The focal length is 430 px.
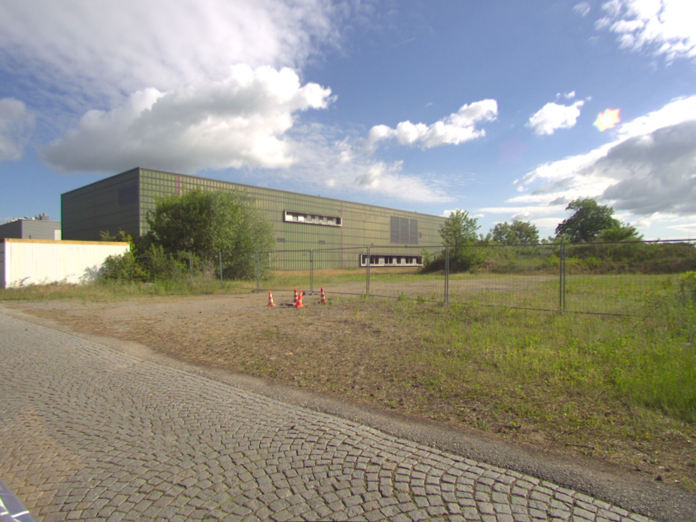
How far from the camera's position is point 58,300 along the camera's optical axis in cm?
1655

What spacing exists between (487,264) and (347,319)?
47.0m

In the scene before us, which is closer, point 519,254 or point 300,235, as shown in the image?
point 300,235

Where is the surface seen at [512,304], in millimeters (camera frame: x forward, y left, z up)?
(12359, -4586, -1186)

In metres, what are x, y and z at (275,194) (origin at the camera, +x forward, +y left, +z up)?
(52.84, 8.88, 7.94)

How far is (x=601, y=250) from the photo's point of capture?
59807mm

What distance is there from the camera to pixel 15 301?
54.5 ft

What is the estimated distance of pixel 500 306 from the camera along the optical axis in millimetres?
11707

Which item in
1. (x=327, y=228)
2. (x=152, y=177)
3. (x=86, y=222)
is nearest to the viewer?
(x=152, y=177)

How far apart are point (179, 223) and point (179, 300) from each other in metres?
13.4

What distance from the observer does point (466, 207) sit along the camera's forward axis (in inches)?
2201

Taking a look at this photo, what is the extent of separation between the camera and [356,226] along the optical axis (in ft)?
213

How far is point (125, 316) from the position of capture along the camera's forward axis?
1157 centimetres

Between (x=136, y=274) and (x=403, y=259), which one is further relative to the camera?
(x=403, y=259)

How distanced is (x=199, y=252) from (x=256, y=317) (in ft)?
61.6

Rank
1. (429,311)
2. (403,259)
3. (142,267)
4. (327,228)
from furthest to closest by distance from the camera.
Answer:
(403,259) → (327,228) → (142,267) → (429,311)

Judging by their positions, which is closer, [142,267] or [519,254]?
[142,267]

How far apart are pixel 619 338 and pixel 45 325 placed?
37.9 feet

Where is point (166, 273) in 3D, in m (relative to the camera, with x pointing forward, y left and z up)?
(25.09, 10.69, -0.73)

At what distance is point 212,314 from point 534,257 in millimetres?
53787

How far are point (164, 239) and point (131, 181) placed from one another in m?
16.6

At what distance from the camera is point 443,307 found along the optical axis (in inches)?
504

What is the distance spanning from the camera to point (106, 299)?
688 inches
